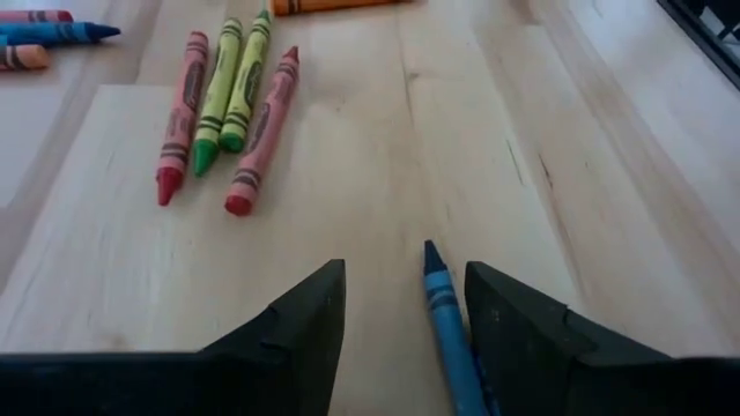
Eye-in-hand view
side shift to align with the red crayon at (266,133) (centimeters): left by 5.1
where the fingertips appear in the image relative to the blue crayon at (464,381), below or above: above
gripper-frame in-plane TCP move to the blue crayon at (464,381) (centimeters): right by 1.4 and down by 2.2
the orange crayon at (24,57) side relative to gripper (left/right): left
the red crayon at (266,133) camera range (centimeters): 14.2
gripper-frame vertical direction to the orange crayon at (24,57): up
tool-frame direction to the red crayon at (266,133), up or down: up
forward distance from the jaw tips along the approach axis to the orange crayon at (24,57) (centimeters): 6.8
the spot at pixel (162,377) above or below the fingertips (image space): below
